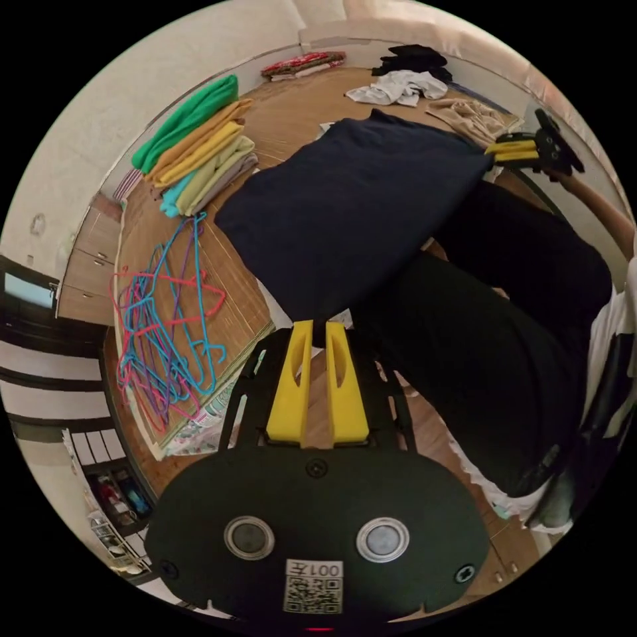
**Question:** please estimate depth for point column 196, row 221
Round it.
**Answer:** Approximately 37cm

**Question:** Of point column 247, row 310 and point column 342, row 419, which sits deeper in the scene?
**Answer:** Point column 247, row 310

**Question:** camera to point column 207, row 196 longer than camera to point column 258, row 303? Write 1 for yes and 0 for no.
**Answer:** 1

